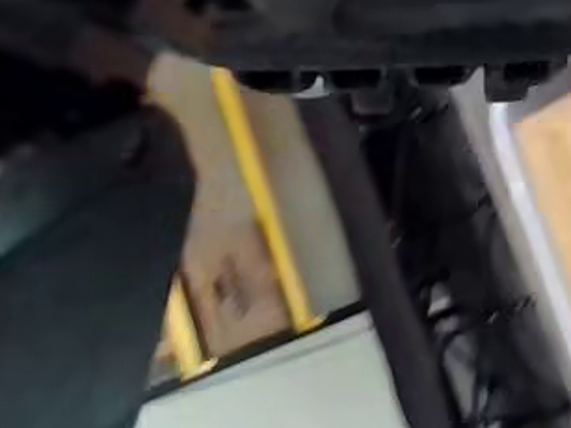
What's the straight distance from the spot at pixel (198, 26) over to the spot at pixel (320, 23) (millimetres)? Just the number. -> 13
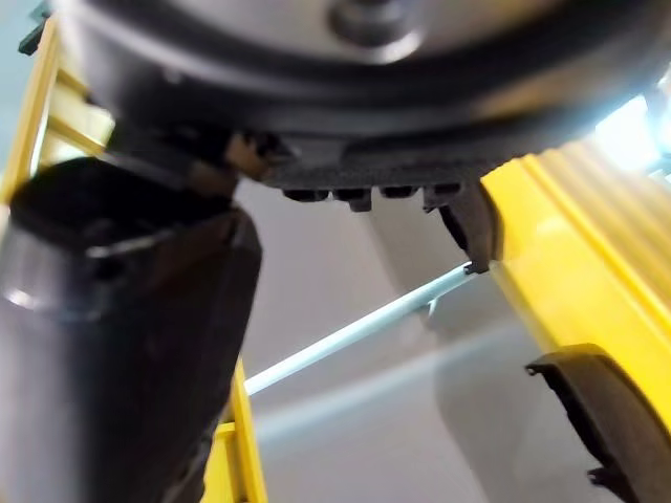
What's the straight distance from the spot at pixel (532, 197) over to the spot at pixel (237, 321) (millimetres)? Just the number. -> 260
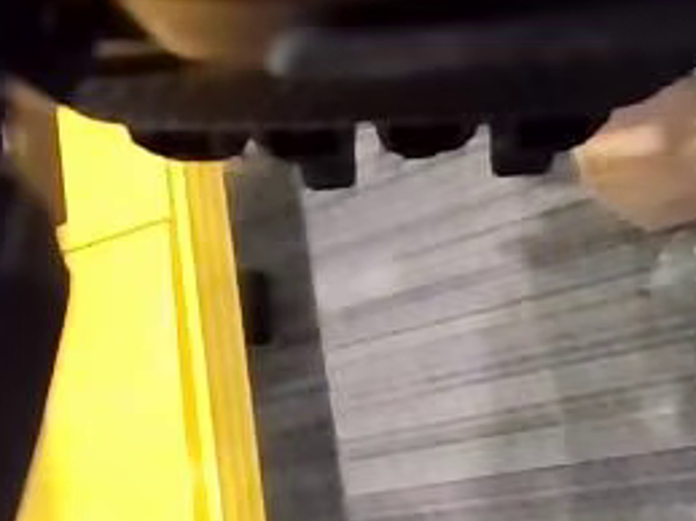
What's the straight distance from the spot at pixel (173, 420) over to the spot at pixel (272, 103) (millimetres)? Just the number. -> 533
